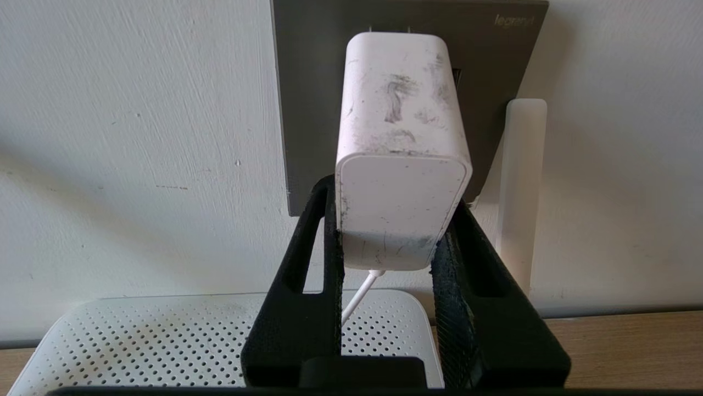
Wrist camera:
(1) How far is the spot at (696, 44) away from the spot at (140, 82)? Measure in mm. Number only.
Solution: 218
(2) Check which of the spot at (680, 261) and the spot at (356, 255) is farther from the camera.
Solution: spot at (680, 261)
(3) Estimate how far the spot at (356, 255) lies from the spot at (399, 171) in the physical scene. Measure in mm. Number only.
Solution: 38
(4) what is distance of the spot at (399, 171) to the camera
Measure in mm. Number only.
Solution: 84
(5) Straight-line distance, the spot at (50, 33) to the spot at (680, 261)? Measure in mm. Number only.
Solution: 357
